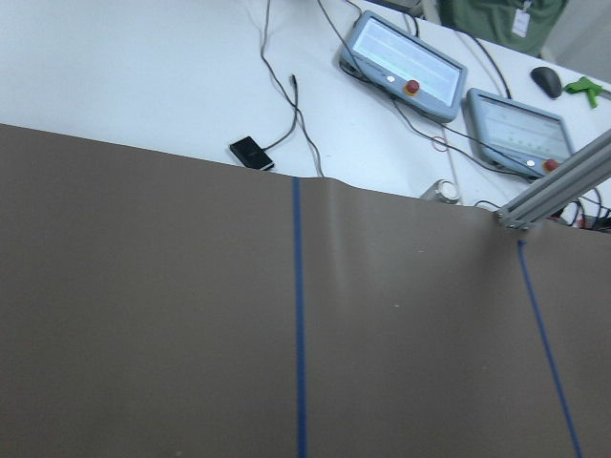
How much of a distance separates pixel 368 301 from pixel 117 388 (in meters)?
0.311

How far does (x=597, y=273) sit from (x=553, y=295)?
139mm

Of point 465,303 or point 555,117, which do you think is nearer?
point 465,303

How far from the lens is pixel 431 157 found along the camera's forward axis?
937 millimetres

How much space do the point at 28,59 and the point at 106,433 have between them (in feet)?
1.943

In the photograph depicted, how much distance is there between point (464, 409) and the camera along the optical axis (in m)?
0.559

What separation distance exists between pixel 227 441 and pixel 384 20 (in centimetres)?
98.6

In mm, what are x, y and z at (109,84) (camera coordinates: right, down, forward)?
(-322, -241, 726)

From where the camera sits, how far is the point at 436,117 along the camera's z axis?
0.988 metres

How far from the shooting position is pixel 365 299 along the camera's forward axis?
0.583 meters

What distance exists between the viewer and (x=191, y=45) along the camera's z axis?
838 mm

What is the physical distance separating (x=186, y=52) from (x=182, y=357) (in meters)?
0.594

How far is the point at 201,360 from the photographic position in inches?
18.59

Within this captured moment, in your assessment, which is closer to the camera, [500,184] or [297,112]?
[297,112]

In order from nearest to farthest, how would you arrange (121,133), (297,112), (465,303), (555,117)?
(465,303)
(121,133)
(297,112)
(555,117)

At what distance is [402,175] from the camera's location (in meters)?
0.880

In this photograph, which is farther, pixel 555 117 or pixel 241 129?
pixel 555 117

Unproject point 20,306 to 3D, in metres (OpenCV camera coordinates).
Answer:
(-0.280, 0.075, 0.434)

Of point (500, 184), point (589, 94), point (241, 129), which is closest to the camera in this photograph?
point (241, 129)

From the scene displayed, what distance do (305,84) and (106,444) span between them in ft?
2.379

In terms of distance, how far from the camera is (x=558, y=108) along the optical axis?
4.029 feet

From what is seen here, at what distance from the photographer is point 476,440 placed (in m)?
0.544

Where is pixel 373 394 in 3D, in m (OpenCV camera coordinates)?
(0.081, 0.194, 0.524)
